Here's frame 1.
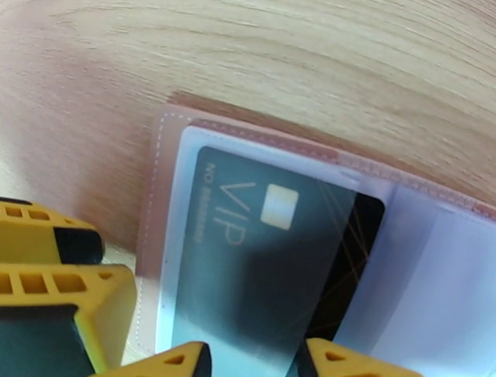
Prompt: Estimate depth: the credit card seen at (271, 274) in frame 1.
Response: 10.0cm

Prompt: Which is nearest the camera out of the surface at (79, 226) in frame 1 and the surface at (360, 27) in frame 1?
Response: the surface at (360, 27) in frame 1

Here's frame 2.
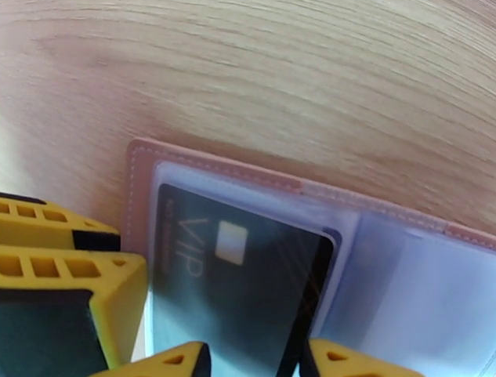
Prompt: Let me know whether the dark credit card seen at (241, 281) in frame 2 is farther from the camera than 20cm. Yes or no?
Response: no

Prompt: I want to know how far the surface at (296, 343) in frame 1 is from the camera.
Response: 10.2cm

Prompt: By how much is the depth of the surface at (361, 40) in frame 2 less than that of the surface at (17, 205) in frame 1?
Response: 3.3cm

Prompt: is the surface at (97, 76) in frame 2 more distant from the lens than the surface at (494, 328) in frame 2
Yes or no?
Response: yes

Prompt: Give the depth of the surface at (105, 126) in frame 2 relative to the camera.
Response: 11.3cm

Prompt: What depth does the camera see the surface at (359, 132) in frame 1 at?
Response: 8.8cm

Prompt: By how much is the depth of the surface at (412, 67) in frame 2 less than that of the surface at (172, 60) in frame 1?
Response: 2.7cm

